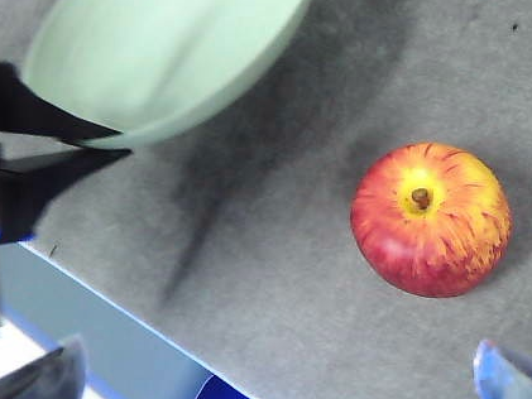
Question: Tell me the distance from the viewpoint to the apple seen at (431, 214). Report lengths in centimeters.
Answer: 25.1 centimeters from the camera.

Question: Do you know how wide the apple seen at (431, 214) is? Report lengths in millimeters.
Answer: Approximately 71 millimeters.

